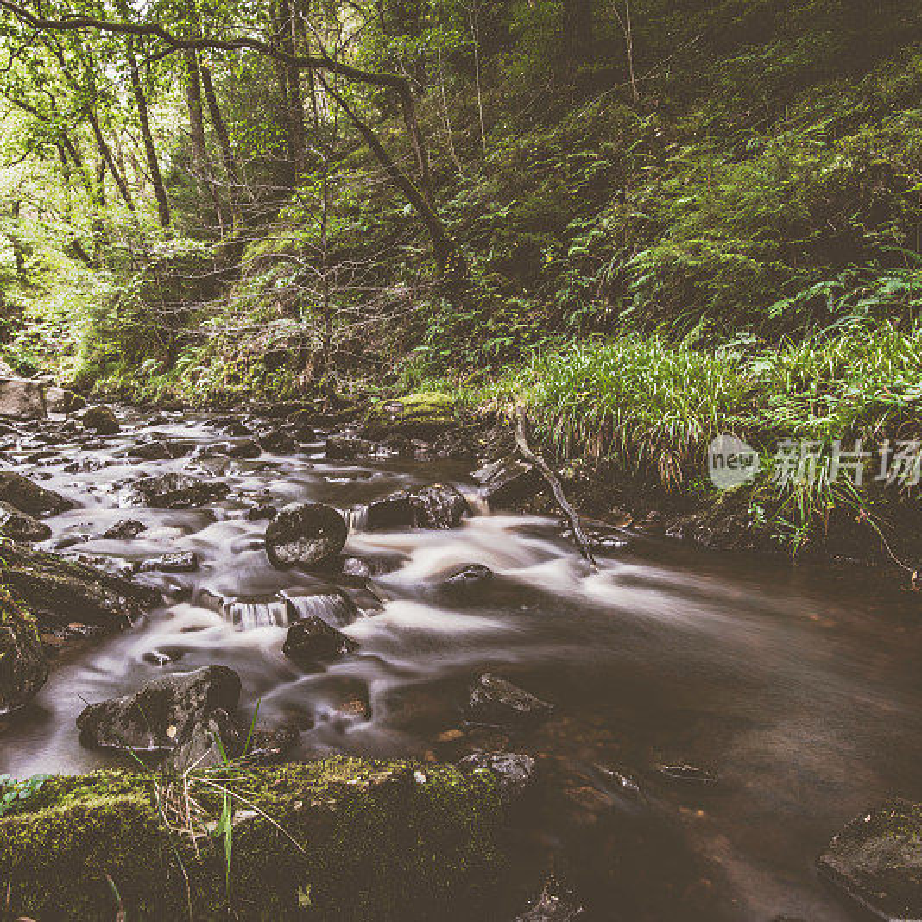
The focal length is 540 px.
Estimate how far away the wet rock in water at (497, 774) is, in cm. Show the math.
Edges: (470, 753), (528, 786)
Actual size ≈ 28.2 cm
Size in pixels = √((528 − 470)² + (786 − 753)²) = 67 px
Depth = focal length × actual size ÷ size in pixels = 540 × 28.2 ÷ 67 = 227.3 cm
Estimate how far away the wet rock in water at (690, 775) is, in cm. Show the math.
Edges: (655, 767), (717, 778)
Actual size ≈ 27.5 cm
Size in pixels = √((717 − 655)² + (778 − 767)²) = 63 px
Depth = focal length × actual size ÷ size in pixels = 540 × 27.5 ÷ 63 = 235.7 cm
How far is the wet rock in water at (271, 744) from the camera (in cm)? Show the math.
Edges: (242, 747), (300, 735)
Actual size ≈ 29.0 cm
Size in pixels = √((300 − 242)² + (747 − 735)²) = 59 px
Depth = focal length × actual size ÷ size in pixels = 540 × 29.0 ÷ 59 = 265.4 cm
